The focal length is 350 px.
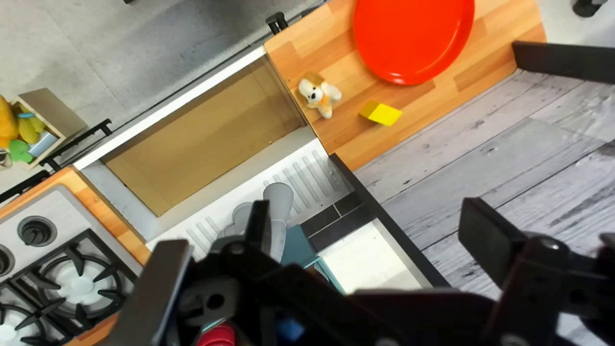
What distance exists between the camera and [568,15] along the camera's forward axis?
0.538 m

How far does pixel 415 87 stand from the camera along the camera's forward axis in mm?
533

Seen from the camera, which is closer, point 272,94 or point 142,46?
point 272,94

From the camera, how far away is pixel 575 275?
0.111 meters

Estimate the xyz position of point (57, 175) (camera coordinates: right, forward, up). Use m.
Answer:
(-0.355, 0.503, -0.002)

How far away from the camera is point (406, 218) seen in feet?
1.377

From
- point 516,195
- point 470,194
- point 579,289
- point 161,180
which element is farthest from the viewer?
point 161,180

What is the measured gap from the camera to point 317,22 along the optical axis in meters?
0.483

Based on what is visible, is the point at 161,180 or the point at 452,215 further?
the point at 161,180

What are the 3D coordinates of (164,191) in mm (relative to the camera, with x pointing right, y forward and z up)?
(-256, 635, -31)

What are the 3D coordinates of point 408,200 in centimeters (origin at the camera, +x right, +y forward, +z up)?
(12.7, 44.5, -3.4)

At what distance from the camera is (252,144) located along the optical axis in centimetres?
63.5

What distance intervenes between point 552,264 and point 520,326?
0.045 meters

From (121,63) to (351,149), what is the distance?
0.755 m

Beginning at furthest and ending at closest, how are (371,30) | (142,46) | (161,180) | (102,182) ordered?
1. (142,46)
2. (161,180)
3. (102,182)
4. (371,30)

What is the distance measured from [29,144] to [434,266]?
98.5cm

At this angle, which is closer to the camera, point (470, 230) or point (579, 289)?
point (579, 289)

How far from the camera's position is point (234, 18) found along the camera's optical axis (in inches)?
38.41

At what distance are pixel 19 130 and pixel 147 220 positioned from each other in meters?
0.519

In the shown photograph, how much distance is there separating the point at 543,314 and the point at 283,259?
1.301ft

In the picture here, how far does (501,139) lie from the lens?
0.448 m

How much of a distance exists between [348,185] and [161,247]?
1.507ft

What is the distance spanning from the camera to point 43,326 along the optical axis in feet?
1.836
